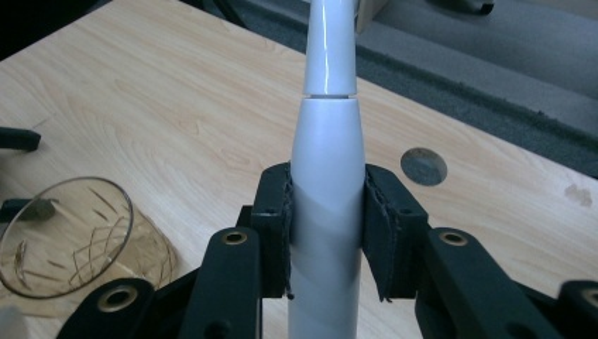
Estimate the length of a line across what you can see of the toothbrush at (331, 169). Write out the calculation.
Real size: about 2.2 cm
Edges: (291, 168), (364, 170)
Size in pixels = sqrt((364 - 291)^2 + (170 - 168)^2) = 73 px
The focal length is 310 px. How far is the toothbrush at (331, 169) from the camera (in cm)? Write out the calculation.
Depth = focal length * real size / size in pixels = 310 * 2.2 / 73 = 9.3 cm
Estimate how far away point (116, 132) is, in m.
0.356
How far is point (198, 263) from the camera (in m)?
0.275
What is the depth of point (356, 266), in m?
0.097
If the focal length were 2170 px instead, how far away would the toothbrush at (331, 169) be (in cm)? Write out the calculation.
Depth = focal length * real size / size in pixels = 2170 * 2.2 / 73 = 65.4 cm
